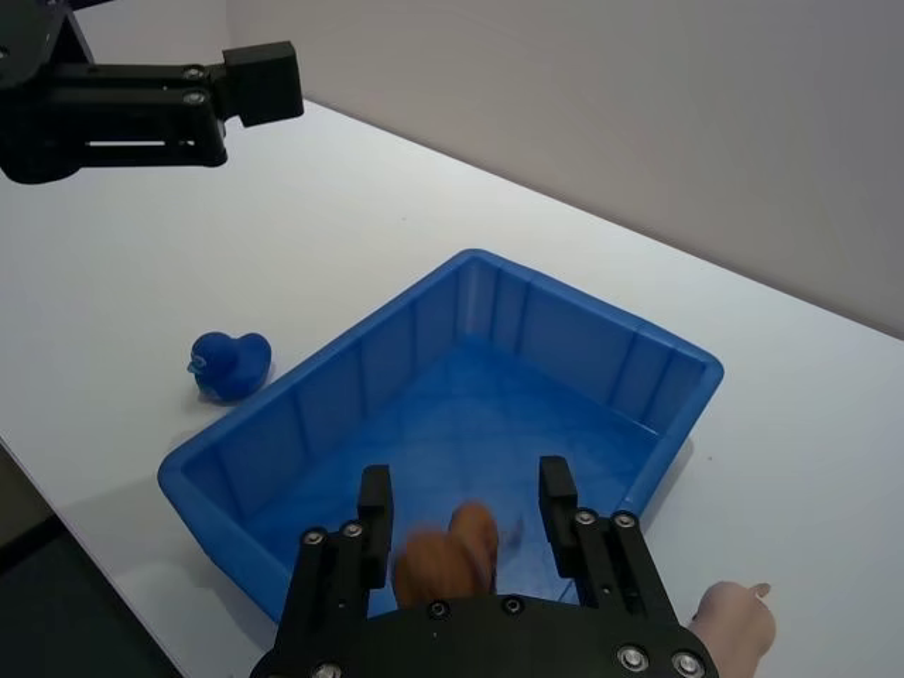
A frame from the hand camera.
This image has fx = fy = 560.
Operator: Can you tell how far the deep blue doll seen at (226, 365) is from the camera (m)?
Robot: 0.344m.
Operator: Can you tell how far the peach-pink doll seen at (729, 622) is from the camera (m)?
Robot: 0.229m.
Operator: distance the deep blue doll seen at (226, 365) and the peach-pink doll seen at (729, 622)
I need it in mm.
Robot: 297mm.
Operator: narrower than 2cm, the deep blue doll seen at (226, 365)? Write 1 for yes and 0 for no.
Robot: 0
